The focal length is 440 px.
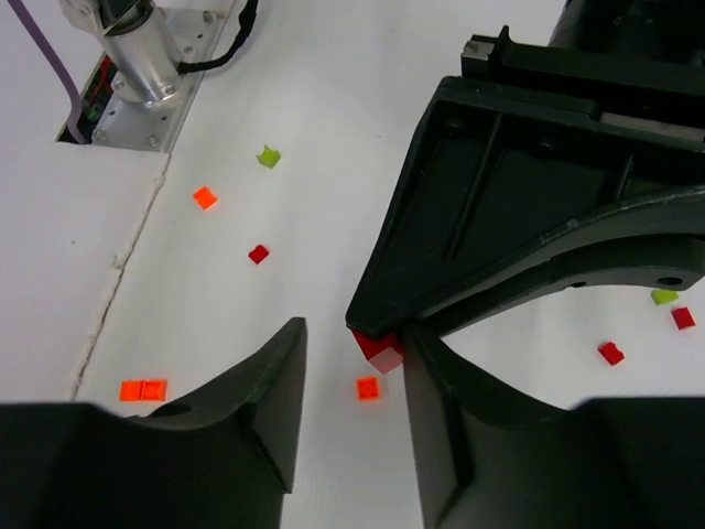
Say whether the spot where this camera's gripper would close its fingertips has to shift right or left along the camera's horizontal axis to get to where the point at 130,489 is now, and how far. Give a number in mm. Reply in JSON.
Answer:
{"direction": "left", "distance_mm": 19}

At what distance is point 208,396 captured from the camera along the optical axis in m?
0.085

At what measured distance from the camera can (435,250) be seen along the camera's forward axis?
0.450 feet

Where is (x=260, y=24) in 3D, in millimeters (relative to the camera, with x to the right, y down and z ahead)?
(-118, -289, 507)

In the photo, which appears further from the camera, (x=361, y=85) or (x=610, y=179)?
(x=361, y=85)

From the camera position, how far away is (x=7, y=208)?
0.422m

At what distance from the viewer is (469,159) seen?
0.467ft

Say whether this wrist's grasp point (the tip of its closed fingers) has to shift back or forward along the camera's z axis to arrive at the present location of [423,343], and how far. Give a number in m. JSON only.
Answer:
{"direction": "back", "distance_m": 0.029}

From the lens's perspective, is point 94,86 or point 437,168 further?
point 94,86

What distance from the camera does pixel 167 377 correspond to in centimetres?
35.3

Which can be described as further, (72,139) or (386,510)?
(72,139)

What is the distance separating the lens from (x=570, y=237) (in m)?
0.124

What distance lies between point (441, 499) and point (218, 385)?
1.98 inches

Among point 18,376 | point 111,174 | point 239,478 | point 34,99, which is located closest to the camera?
point 239,478

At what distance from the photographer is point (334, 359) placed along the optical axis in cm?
34.9

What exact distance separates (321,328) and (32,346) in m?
0.249

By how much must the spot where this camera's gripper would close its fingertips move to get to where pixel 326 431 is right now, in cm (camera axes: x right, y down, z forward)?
(-2.3, 10.1, 18.0)

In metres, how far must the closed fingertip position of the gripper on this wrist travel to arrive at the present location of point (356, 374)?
0.204

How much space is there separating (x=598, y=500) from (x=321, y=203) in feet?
1.261

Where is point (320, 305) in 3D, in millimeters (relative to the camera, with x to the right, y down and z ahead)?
(-34, 30, 368)

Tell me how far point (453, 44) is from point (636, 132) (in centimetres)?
41.5

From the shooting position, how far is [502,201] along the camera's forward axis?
13.5 cm

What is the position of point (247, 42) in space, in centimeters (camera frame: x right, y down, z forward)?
(-13.1, -26.3, 49.8)

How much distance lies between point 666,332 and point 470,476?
35.9cm

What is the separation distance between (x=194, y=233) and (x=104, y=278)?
88mm

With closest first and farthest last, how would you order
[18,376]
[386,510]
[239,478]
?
1. [239,478]
2. [386,510]
3. [18,376]

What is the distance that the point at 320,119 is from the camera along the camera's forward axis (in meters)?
0.446
